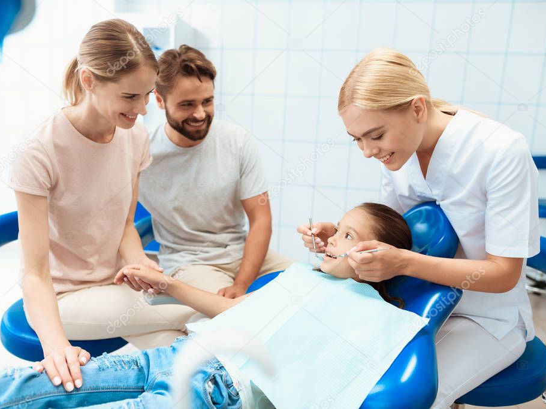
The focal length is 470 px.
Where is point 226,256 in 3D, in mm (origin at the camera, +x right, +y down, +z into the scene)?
(-167, 186, 1682)

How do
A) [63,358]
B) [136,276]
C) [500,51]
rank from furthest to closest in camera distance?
[500,51]
[136,276]
[63,358]

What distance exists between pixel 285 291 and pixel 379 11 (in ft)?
6.42

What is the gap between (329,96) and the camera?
8.94ft

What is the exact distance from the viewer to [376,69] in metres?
1.11

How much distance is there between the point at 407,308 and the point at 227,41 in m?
2.08

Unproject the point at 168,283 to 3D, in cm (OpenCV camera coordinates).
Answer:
(-28, 21, 127)

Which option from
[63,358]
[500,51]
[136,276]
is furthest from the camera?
[500,51]

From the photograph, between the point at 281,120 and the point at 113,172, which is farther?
the point at 281,120

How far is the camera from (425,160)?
1.24m

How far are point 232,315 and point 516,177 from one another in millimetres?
719

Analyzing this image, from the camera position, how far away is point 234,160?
5.54ft

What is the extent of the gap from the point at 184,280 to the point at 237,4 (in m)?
1.80

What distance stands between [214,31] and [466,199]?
205 centimetres

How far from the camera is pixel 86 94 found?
127 centimetres

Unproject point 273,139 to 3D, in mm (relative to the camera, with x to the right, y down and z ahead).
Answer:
(0, -392, 2831)

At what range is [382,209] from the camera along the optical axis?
4.05ft

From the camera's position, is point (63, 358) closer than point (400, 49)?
Yes

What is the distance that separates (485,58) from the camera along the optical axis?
8.36 ft

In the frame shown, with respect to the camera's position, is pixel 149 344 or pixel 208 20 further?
pixel 208 20

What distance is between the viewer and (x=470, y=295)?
118 centimetres

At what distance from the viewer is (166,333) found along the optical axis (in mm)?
1392

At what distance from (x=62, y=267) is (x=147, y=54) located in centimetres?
65
